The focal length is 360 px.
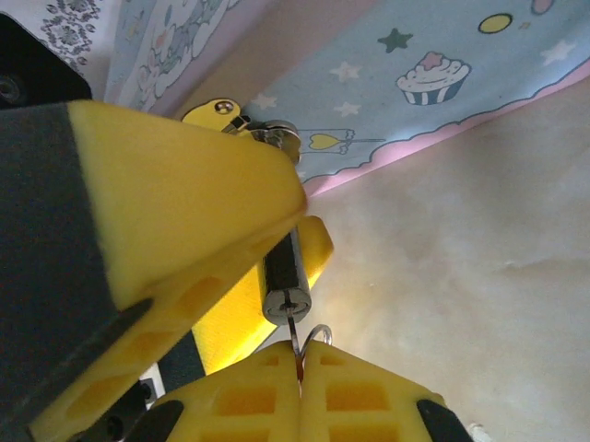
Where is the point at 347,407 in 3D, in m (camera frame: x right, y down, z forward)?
(0.010, 0.037, 0.073)

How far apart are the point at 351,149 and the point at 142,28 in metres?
0.10

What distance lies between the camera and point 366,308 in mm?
127

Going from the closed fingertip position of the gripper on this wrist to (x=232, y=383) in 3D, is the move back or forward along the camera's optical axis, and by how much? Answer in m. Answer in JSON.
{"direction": "back", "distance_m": 0.022}

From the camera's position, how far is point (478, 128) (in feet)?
0.36

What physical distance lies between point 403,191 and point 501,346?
0.06 m

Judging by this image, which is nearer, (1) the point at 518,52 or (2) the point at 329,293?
(1) the point at 518,52

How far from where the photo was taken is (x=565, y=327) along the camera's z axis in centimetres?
8.4

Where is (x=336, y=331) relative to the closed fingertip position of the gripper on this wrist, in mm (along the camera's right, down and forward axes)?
(15, 4, 42)

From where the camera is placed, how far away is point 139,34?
0.477 feet

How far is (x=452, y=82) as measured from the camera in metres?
0.09

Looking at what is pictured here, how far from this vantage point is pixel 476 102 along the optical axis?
10.0 centimetres

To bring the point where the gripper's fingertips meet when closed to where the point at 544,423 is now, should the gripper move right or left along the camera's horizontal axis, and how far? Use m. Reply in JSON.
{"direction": "right", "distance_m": 0.057}

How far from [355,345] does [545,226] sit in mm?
70

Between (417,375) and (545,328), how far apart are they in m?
0.04

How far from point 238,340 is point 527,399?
0.266ft

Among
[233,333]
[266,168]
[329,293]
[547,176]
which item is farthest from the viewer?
[329,293]

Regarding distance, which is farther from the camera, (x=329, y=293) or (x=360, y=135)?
(x=329, y=293)

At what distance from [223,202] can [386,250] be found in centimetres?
7.9

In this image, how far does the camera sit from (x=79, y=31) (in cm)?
61.0

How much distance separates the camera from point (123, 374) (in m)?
0.06

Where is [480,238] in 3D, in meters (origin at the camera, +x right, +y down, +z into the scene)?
(0.053, 0.004, 0.102)

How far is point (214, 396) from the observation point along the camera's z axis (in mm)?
66

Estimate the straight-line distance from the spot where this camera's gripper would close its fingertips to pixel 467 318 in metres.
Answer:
0.05

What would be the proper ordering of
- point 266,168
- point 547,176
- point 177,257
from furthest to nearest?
1. point 547,176
2. point 266,168
3. point 177,257

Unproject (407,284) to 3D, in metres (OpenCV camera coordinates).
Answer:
(0.036, 0.019, 0.117)
